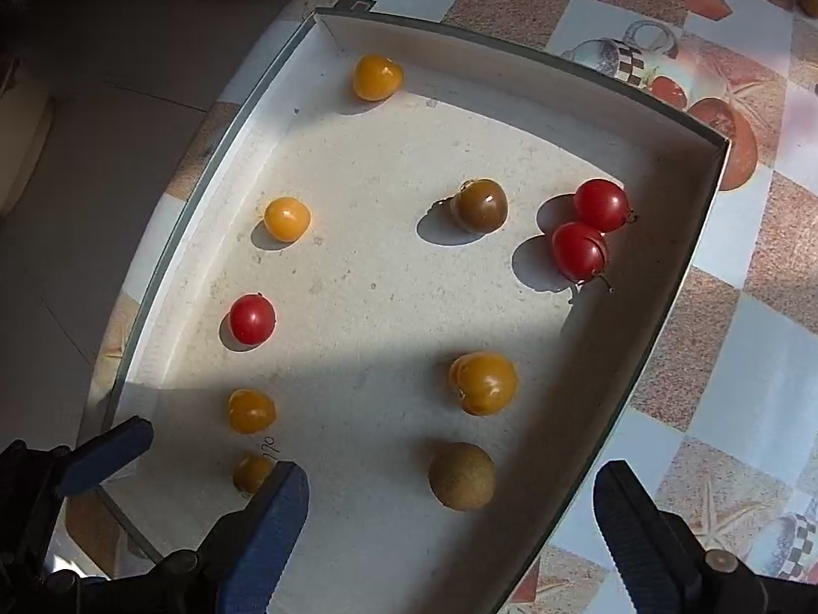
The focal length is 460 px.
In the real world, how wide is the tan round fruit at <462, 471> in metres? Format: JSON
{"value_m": 0.025}
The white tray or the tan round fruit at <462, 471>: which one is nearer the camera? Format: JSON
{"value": "tan round fruit"}
